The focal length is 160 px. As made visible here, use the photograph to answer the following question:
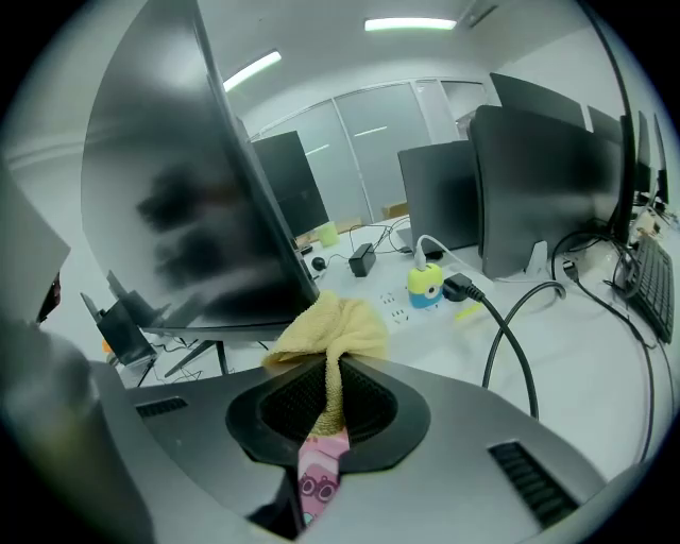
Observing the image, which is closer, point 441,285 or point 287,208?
point 441,285

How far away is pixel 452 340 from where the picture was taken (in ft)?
0.522

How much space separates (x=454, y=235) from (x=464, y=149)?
0.612 ft

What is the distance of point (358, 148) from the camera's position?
1.980 m

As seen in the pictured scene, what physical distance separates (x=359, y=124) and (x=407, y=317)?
2.708m

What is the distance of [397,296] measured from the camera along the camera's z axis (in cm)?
26.5

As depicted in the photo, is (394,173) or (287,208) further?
(394,173)

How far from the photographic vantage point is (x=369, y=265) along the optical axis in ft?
1.334

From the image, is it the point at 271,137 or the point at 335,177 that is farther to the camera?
the point at 335,177

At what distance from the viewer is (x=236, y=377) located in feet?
0.241

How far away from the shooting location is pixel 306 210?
1.925ft

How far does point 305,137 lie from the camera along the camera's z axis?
1.942 meters

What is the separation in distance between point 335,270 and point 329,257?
0.131 metres

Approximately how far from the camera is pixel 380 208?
7.791 ft

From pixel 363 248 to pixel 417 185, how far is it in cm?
19.9

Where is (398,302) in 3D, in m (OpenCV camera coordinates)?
(0.100, 0.049, 0.252)

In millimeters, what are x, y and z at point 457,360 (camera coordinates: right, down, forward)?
(128, 94, 136)

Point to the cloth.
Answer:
(328, 330)
